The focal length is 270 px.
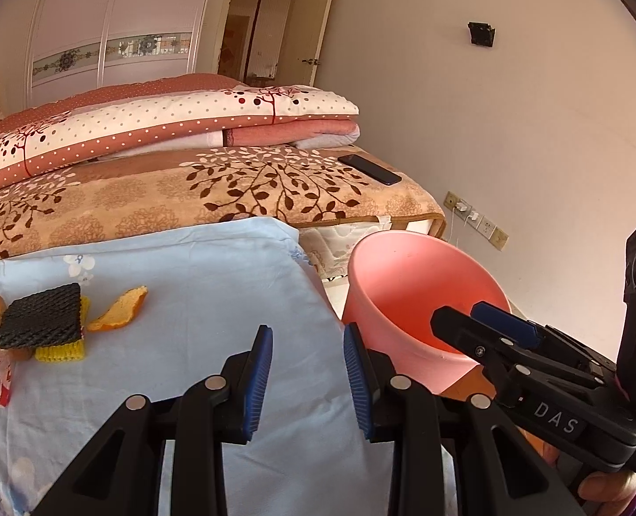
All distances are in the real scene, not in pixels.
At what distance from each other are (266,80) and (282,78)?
361 mm

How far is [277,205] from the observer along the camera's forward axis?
0.440m

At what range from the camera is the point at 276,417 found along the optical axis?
17.8cm

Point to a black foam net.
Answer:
(39, 322)

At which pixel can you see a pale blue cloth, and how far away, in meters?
(201, 289), 0.267 meters

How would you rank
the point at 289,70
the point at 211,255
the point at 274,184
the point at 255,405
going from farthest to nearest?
the point at 289,70 > the point at 274,184 > the point at 211,255 > the point at 255,405

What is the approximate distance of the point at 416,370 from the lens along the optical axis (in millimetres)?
234

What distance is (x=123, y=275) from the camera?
0.248 metres

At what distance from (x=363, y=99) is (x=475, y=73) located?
951 millimetres

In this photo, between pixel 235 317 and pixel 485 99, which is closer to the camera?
pixel 235 317

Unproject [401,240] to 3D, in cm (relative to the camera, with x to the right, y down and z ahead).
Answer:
(12.2, -2.6, 38.5)

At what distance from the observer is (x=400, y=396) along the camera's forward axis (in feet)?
0.233

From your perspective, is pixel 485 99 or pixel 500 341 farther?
pixel 485 99

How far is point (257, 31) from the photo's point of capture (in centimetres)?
241.8

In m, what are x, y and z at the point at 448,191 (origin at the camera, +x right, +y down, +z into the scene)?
(0.717, -0.366, 1.347)

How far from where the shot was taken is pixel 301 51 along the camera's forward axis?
2216 millimetres

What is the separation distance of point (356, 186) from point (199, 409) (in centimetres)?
51.7

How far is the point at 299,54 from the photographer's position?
227.3 centimetres

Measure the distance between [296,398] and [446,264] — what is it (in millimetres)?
305
